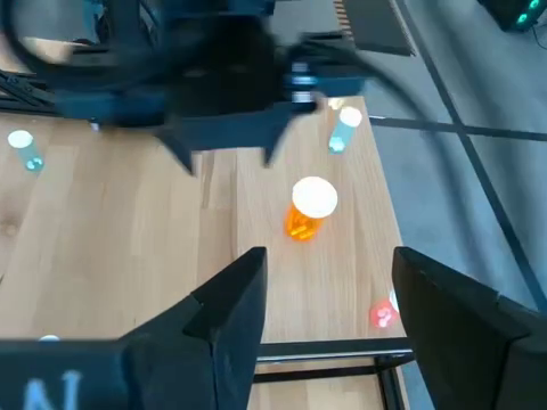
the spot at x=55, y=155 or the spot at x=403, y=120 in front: The spot at x=55, y=155
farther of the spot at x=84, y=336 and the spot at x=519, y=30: The spot at x=519, y=30
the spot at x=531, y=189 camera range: 2.00 metres
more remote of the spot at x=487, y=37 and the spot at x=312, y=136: The spot at x=487, y=37
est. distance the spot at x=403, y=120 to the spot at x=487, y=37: 1.57 metres
